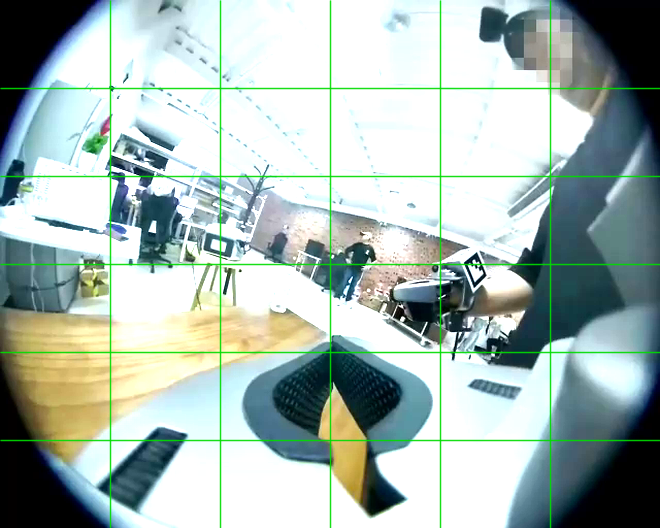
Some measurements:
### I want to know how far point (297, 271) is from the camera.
About 5.14 m.

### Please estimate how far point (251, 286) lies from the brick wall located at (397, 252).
About 3.94 m.

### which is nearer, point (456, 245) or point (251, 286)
Point (251, 286).

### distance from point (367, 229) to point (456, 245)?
About 2.77 m.

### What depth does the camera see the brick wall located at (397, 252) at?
About 4.42 m.

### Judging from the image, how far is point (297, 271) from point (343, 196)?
About 2.91 m.

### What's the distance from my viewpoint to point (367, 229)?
About 4.78 m.

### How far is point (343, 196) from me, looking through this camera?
About 4.75 m.

